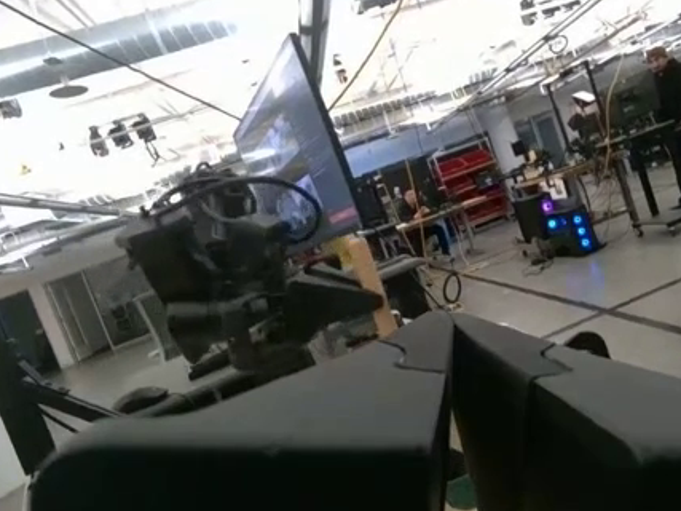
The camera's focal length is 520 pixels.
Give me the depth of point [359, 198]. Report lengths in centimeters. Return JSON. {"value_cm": 109}
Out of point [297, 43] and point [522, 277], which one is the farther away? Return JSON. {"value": "point [522, 277]"}
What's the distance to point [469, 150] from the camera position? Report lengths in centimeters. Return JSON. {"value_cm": 528}
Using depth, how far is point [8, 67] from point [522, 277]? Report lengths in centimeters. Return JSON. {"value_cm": 426}
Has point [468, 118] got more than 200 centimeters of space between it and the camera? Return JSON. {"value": true}
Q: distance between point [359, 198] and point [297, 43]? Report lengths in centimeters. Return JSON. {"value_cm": 34}
